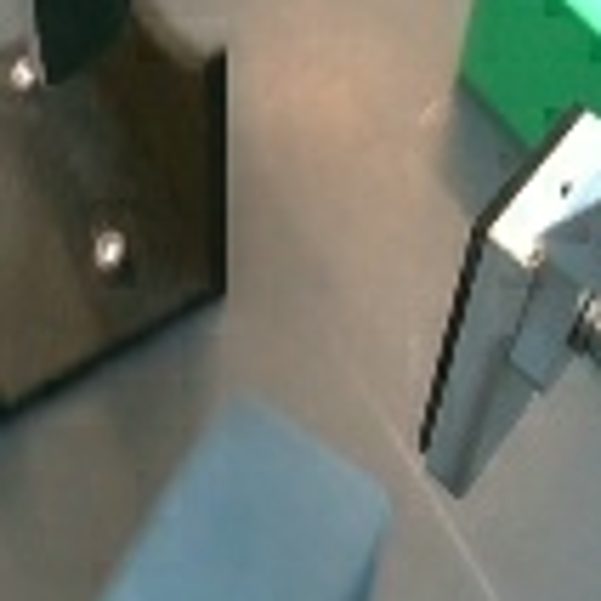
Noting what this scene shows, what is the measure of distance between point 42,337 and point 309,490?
15.2cm

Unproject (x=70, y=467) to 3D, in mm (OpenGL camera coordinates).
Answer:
(-69, -38, -258)

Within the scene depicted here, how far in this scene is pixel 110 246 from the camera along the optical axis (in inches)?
11.20

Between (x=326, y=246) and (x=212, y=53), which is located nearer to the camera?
(x=212, y=53)

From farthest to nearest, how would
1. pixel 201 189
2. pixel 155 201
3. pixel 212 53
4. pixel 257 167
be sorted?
1. pixel 257 167
2. pixel 155 201
3. pixel 201 189
4. pixel 212 53

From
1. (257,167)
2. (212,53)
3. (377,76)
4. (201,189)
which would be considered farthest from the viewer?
(377,76)

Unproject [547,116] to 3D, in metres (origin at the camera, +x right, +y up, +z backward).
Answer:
(0.085, 0.047, -0.321)

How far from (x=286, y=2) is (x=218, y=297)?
122 mm

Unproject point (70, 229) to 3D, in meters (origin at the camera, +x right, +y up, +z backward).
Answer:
(-0.078, 0.018, -0.294)

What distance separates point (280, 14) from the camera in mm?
366

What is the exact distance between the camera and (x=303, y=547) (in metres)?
0.140

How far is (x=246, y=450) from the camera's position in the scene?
0.485 ft

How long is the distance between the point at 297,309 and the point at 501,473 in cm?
7.5

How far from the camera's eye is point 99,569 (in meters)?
0.243

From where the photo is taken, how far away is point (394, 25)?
14.37 inches

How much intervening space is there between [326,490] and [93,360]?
0.476 feet

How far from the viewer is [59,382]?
26.8 centimetres

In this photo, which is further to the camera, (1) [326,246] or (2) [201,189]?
(1) [326,246]

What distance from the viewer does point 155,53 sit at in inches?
10.30

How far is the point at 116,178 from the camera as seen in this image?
0.306 metres

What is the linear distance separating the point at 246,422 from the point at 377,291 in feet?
0.499

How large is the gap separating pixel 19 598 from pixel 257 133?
0.514 feet

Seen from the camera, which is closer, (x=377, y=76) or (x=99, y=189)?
(x=99, y=189)
